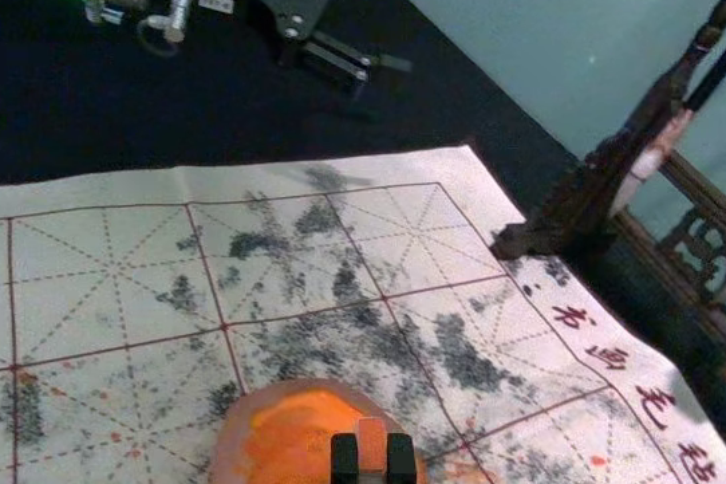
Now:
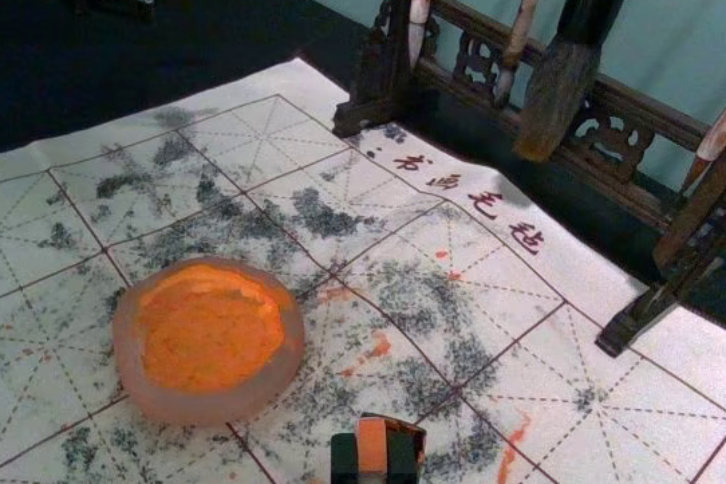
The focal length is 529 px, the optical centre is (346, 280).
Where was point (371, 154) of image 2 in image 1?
[528, 291]
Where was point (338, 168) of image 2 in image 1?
[489, 298]
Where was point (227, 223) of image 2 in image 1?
[359, 332]
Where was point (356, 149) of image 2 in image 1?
[513, 279]
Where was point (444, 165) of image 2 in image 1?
[608, 332]
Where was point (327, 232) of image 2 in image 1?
[467, 381]
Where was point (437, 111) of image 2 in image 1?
[605, 255]
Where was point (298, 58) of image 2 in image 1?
[467, 146]
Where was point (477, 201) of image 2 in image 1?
[646, 399]
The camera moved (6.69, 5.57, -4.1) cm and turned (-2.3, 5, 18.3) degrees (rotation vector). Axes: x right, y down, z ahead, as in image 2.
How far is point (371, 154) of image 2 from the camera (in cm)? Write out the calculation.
In image 1: (528, 291)
Lens distortion: small
Without the rotation = (528, 291) rotated by (2.3, -5, -18.3) degrees = (470, 221)
Disparity in x = 470 - 371 = 99 px
Pixels from centre = 470 - 346 = 124 px
Depth = (focal length * move right - pixels from centre * move ahead) / disparity = (529 * 6.69 - 124 * (-4.1)) / 99 = (3539.01 - (-508.4)) / 99 = 4047.41 / 99 = 40.9 cm
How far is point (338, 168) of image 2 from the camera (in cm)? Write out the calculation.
In image 1: (489, 298)
Lens distortion: small
Without the rotation = (489, 298) rotated by (2.3, -5, -18.3) degrees = (436, 239)
Disparity in x = 436 - 338 = 98 px
Pixels from centre = 436 - 346 = 90 px
Depth = (focal length * move right - pixels from centre * move ahead) / disparity = (529 * 6.69 - 90 * (-4.1)) / 98 = (3539.01 - (-369)) / 98 = 3908.01 / 98 = 39.9 cm
